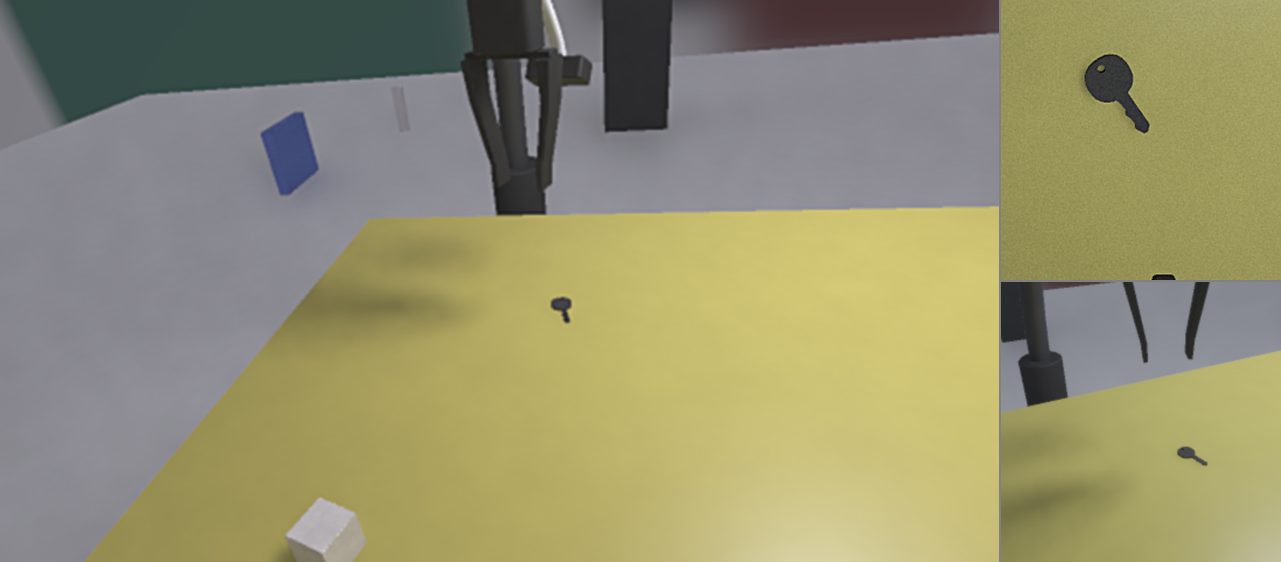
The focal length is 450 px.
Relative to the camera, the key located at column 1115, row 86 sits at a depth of 23.3 cm.
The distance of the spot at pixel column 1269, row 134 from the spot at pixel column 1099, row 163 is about 9.5 cm.
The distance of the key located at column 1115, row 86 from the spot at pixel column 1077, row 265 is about 12.5 cm.
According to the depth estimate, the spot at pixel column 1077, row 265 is 28.7 cm from the camera.
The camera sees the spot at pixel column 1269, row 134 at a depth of 26.7 cm.
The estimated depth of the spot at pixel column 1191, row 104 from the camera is 24.9 cm.
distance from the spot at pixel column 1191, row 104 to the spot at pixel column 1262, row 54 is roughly 4.2 cm
